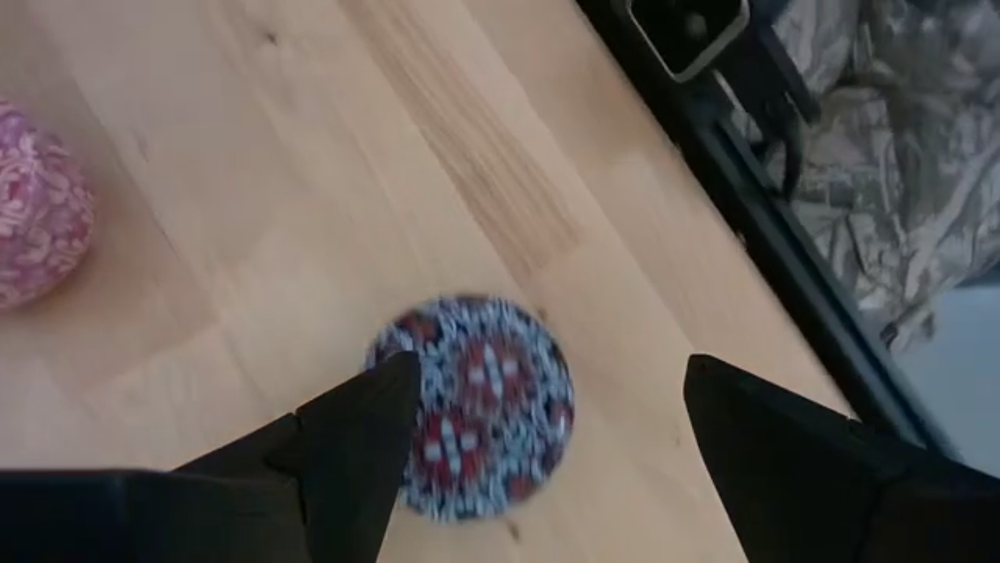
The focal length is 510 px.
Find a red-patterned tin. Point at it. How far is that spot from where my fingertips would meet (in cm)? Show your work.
Where the fingertips would meet: at (551, 375), depth ≈ 11.0 cm
Red-patterned tin: at (475, 402), depth ≈ 13.6 cm
Ahead = object depth - fingertip depth = 13.6 - 11.0 = 2.6 cm
Right of the fingertips ≈ -1.8 cm
Down from the fingertips ≈ 1.2 cm
Total distance = sqrt(ahead^2 + right^2 + down^2) = sqrt(2.6^2 + (-1.8)^2 + 1.2^2) = 3.4 cm
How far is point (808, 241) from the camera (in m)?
0.217
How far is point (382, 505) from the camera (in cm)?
8.5
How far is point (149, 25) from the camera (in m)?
0.183
